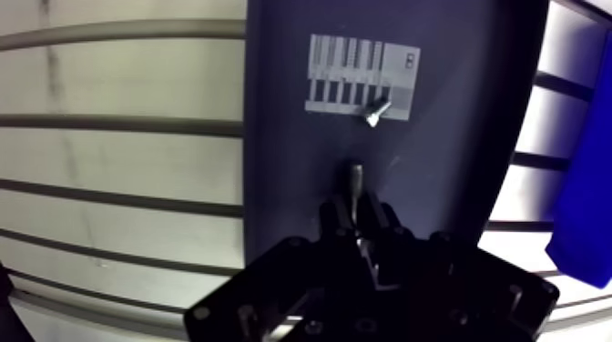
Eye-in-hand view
the tray at x=291, y=136 camera distance: 0.167 metres
range to point x=17, y=249: 0.223 metres
white striped label (x, y): x=337, y=72
more remote of point x=113, y=162 and point x=89, y=275: point x=89, y=275
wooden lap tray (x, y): can't see any wooden lap tray
